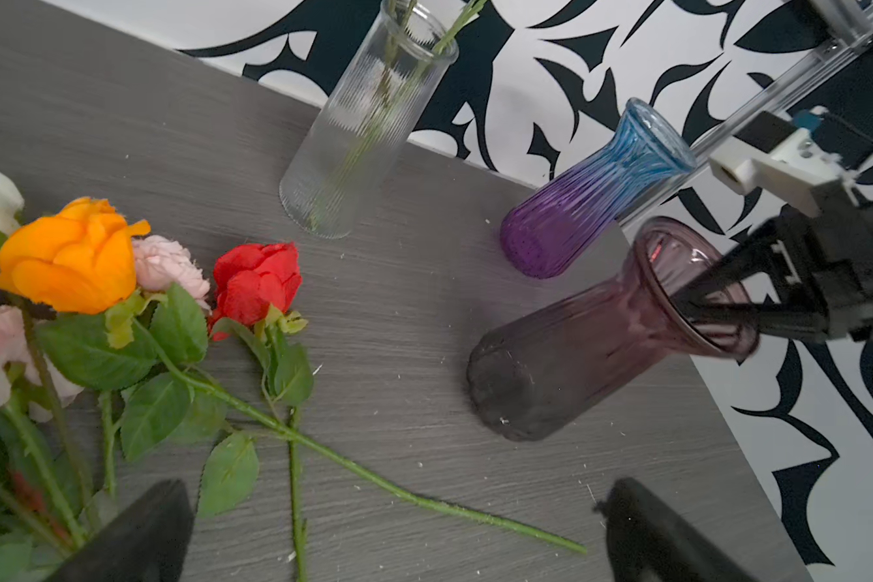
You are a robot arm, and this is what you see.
Prompt: What's the straight-line gap from fingertip to the plum vase at (562, 358), in cm? Number only.
Response: 29.5

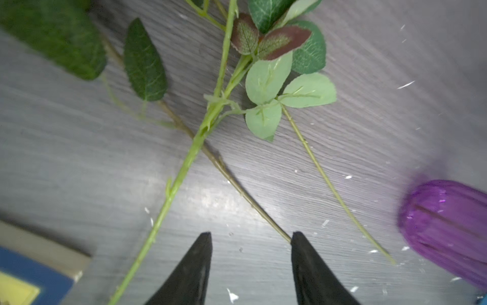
Prompt: What's the straight-line gap from fingertip to the brownish stem at (237, 184), in cm? Number only.
Response: 6.3

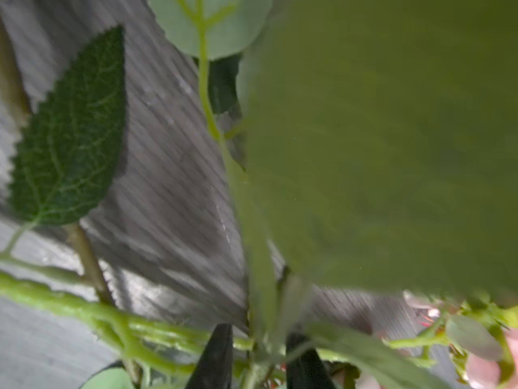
Prompt: What's the straight-line gap from fingertip to the thin green stem at (251, 373), in cm? Number only.
Response: 2.1

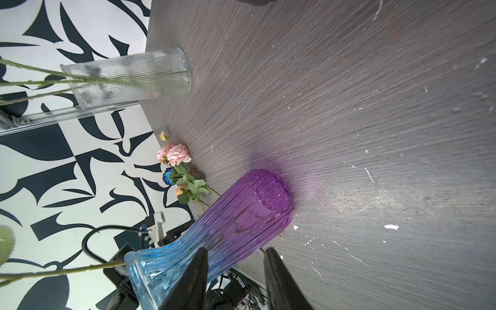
Prompt: What's the straight-line gap from fingertip to the vase at (241, 214), in cm? Number only.
Response: 15.1

